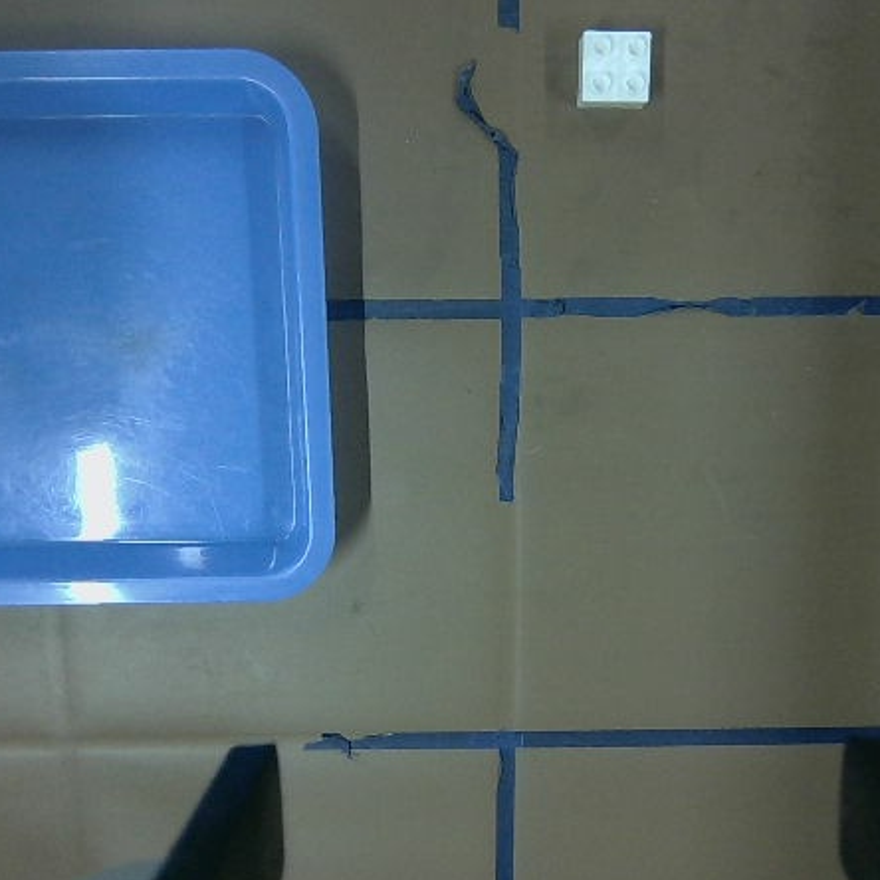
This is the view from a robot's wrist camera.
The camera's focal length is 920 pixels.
Question: Does the blue tray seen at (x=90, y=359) lie left or right of the jaws?
Answer: left

Question: Looking down the gripper's axis, how far ahead of the tips is the blue tray?
Answer: 31.8 centimeters

